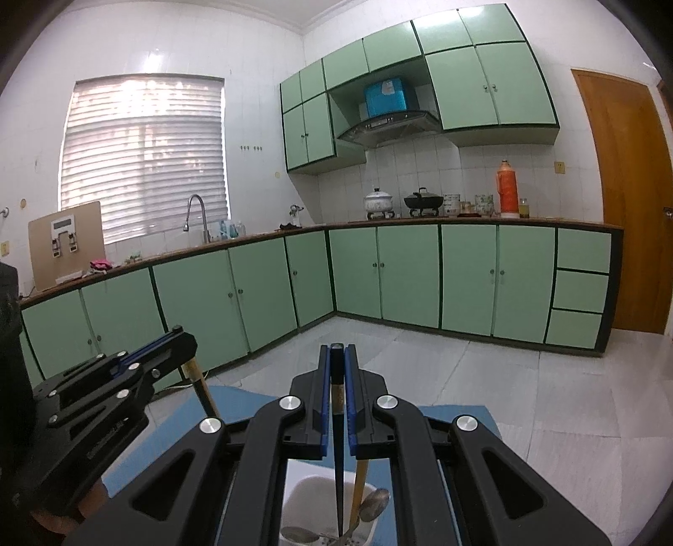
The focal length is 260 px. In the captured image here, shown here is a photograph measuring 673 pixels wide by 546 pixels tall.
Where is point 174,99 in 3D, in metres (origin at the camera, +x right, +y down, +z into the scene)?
(-1.324, -1.533, 1.373)

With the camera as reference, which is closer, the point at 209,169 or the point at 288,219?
the point at 209,169

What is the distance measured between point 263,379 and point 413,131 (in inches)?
81.98

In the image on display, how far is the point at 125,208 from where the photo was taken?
1299mm

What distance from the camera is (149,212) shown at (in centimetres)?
145.0

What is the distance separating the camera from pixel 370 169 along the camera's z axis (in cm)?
225.6

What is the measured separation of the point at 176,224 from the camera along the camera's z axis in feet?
5.348

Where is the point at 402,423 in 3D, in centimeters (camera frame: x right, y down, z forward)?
(1.9, 4.0, 6.6)

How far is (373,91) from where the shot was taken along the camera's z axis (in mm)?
1669

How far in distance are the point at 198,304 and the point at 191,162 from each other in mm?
1183

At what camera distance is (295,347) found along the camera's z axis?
175.6cm

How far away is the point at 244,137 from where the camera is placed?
76.54 inches

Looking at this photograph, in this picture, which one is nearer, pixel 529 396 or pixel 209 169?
pixel 529 396

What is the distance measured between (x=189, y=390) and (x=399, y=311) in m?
1.516

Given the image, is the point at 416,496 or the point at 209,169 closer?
the point at 416,496

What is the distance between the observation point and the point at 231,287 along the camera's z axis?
1.472 metres

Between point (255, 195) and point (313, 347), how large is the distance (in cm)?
140.8
